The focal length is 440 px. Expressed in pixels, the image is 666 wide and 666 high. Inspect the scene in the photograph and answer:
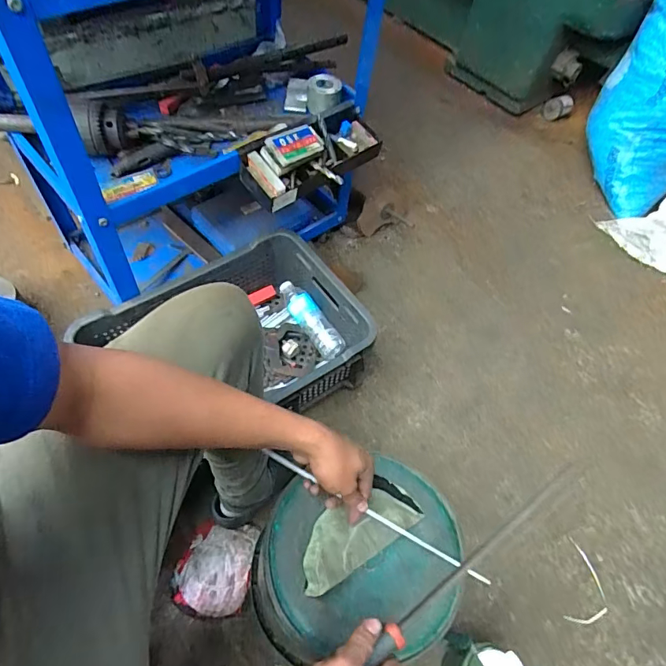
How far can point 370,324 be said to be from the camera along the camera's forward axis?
88.6cm

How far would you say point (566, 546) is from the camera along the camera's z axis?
886 mm

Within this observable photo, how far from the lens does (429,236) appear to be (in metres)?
1.329

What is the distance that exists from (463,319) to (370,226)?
381 millimetres

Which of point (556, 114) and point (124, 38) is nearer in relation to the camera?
point (124, 38)

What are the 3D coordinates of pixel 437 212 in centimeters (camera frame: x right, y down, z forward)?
(32.5, -37.3, 140.5)

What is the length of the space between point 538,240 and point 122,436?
4.469ft

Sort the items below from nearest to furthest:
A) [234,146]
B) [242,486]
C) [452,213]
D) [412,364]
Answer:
1. [242,486]
2. [234,146]
3. [412,364]
4. [452,213]

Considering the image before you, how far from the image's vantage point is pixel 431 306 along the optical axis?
119.5cm

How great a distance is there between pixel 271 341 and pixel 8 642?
734 millimetres

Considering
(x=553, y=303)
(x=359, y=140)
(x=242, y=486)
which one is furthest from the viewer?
(x=553, y=303)

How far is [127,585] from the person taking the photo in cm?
38.6

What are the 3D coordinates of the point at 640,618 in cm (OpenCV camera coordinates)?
(57.8, 53.8, 81.5)

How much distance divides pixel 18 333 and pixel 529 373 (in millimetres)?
1086

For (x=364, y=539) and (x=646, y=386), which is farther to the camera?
(x=646, y=386)

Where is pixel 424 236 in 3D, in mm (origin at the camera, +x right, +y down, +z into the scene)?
(270, -280, 1325)

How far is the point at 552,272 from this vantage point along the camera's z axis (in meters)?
1.324

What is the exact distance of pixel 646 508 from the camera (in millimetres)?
945

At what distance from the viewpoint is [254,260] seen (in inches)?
40.02

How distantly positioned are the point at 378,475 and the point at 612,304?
1013mm

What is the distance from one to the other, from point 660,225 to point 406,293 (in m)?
0.863

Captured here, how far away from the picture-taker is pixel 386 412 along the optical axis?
1.010m

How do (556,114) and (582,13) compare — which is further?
(556,114)
